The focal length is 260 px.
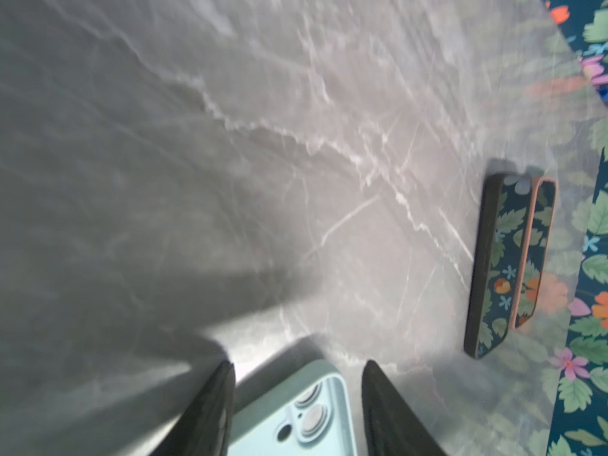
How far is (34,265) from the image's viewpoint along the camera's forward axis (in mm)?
60

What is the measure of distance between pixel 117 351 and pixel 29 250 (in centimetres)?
3.3

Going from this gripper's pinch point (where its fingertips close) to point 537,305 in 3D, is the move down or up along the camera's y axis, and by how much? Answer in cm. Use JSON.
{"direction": "down", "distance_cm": 4.8}

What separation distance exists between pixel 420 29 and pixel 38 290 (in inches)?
7.31

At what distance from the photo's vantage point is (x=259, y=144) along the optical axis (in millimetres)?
91

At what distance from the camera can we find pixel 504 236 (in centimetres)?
21.3

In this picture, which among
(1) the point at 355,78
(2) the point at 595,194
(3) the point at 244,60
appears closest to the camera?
(3) the point at 244,60

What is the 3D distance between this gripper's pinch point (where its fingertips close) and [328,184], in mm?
73

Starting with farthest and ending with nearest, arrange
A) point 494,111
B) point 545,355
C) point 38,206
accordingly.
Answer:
point 545,355 > point 494,111 > point 38,206

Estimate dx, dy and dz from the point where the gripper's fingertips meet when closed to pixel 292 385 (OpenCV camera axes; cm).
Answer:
(-0.3, 1.0, 1.2)

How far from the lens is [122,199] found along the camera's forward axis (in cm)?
6.9

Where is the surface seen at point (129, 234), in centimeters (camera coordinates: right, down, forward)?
(-4.9, 0.2, 7.1)

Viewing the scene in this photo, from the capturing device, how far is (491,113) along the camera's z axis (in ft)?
0.652

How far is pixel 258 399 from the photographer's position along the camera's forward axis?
101mm

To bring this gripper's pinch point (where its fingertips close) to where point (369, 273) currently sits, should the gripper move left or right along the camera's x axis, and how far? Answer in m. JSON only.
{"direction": "right", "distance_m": 0.037}

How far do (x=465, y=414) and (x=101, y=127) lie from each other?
13.29 inches

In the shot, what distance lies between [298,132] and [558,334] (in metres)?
0.616

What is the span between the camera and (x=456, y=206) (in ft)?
0.602

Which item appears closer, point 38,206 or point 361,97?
point 38,206

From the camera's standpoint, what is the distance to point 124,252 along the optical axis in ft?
0.232

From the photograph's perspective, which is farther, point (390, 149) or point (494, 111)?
point (494, 111)

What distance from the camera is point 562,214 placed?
0.368 metres

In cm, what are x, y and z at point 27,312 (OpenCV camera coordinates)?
(-6.7, 1.9, 6.0)

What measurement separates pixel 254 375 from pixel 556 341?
0.609 meters

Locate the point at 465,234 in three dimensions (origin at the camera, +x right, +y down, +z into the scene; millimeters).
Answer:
(124, 5, 197)

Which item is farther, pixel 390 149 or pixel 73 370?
pixel 390 149

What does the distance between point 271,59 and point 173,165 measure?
4.9 cm
